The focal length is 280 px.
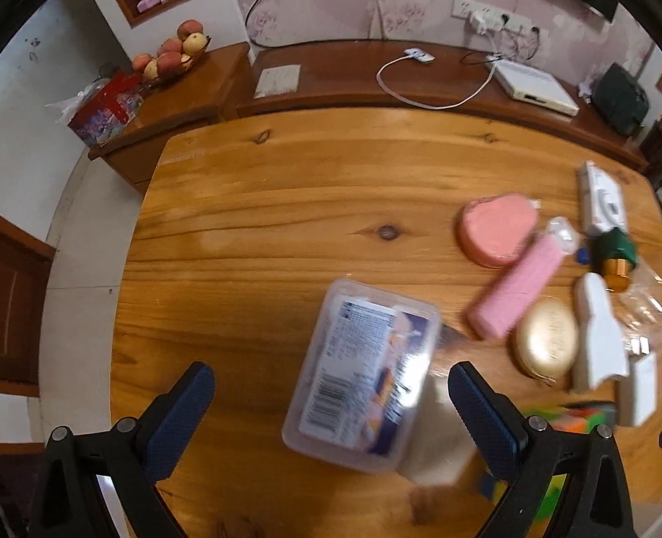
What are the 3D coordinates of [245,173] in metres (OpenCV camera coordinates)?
(-0.068, -0.076, 0.207)

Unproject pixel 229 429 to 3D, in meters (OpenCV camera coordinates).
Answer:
(-0.063, 0.098, 0.144)

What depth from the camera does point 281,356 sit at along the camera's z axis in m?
0.158

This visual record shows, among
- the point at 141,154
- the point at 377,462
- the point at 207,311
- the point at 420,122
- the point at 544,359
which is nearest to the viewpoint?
the point at 377,462

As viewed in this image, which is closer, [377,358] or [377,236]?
[377,358]

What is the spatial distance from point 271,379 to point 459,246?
0.482ft

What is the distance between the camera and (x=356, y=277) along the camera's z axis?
0.171 meters

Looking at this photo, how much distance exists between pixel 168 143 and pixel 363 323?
0.265 metres

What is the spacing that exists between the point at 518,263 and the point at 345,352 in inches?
4.75

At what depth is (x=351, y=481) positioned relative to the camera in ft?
0.422

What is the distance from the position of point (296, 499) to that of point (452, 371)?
123mm

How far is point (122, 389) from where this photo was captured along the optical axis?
0.507 ft

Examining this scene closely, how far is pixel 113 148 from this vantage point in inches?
22.69

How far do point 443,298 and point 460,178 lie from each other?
99mm

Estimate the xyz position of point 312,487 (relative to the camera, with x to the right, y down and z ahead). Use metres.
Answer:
(-0.011, 0.129, 0.129)

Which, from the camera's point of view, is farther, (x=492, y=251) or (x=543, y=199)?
(x=543, y=199)

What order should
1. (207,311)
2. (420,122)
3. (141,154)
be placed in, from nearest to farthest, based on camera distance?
(207,311)
(420,122)
(141,154)

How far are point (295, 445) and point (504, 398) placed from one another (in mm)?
93

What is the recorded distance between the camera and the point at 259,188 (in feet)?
0.660

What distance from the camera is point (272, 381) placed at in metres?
0.153

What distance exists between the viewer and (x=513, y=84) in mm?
597

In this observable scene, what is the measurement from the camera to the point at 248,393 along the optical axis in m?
0.151

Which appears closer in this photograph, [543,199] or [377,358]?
[377,358]
